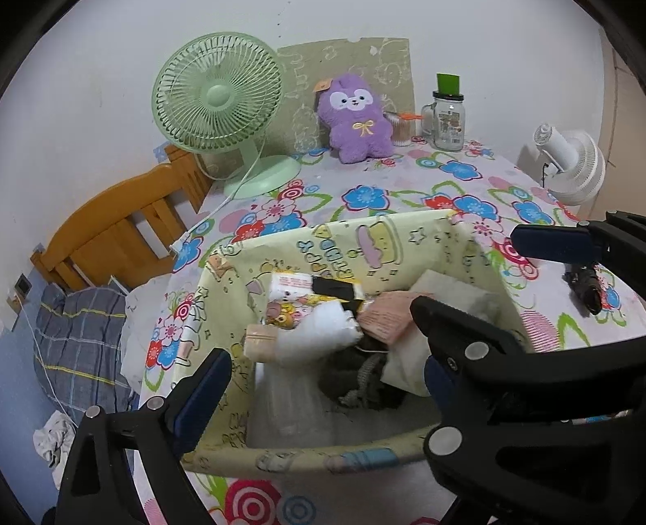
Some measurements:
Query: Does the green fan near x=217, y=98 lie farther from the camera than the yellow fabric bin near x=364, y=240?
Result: Yes.
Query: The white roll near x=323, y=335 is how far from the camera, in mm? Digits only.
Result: 169
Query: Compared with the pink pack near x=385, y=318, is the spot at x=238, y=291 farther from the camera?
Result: Yes.
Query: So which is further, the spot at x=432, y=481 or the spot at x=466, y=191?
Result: spot at x=466, y=191
